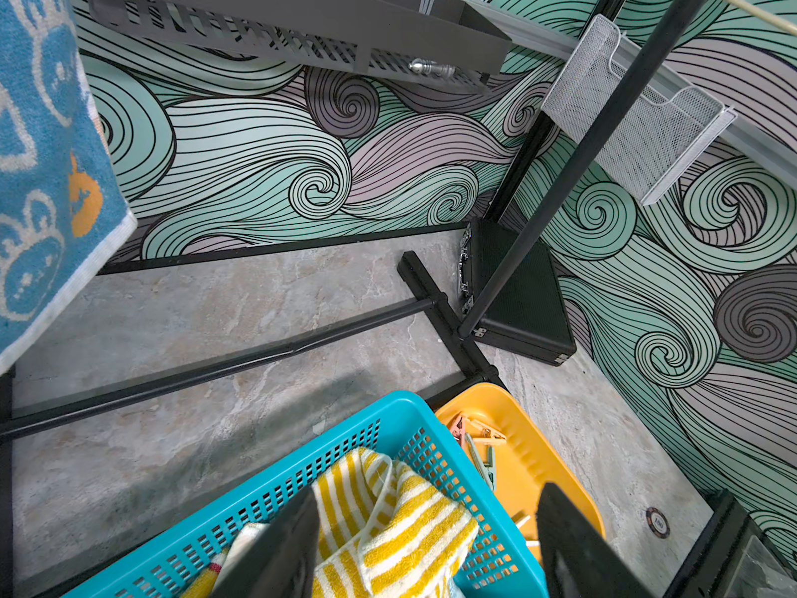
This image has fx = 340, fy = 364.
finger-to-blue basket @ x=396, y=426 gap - 32.8 centimetres.
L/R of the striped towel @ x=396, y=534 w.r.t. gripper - Left.
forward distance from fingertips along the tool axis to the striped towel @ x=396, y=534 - 10.3 centimetres.
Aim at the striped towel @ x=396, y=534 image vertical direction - Down.
